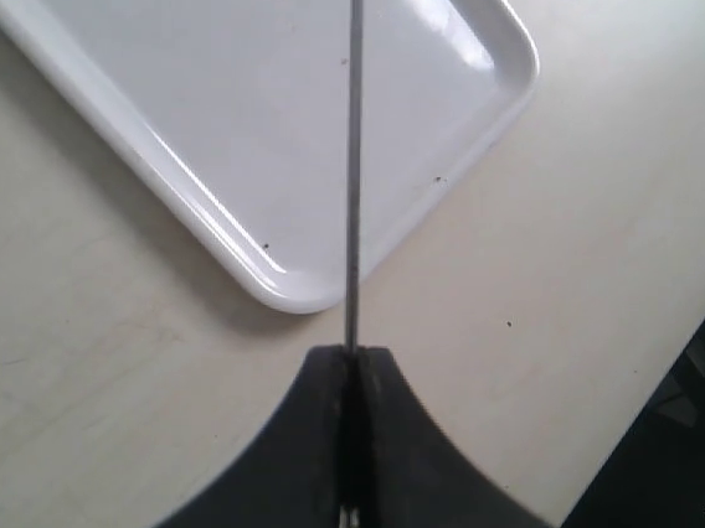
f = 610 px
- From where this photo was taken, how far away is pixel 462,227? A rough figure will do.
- roughly 29 centimetres
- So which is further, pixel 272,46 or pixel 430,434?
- pixel 272,46
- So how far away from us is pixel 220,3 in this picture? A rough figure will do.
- roughly 25 centimetres
